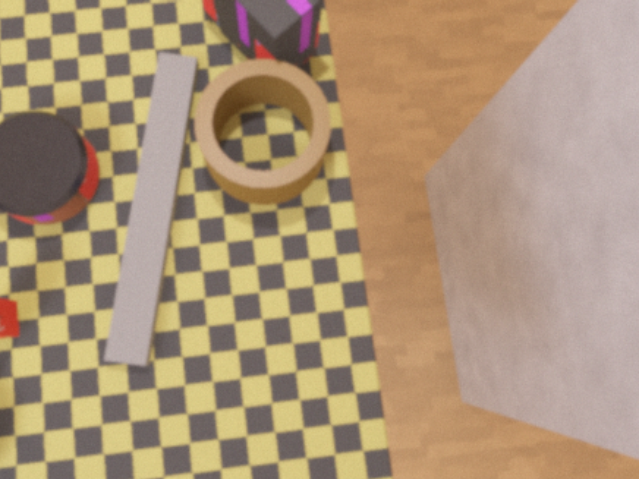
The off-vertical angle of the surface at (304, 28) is 0°.
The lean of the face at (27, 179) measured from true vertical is 90°.
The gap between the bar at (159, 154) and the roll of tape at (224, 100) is 0.6 inches.
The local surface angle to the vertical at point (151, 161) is 90°.
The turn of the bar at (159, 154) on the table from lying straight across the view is 83°.
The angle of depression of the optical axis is 78°.
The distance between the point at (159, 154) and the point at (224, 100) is 2.7 inches.
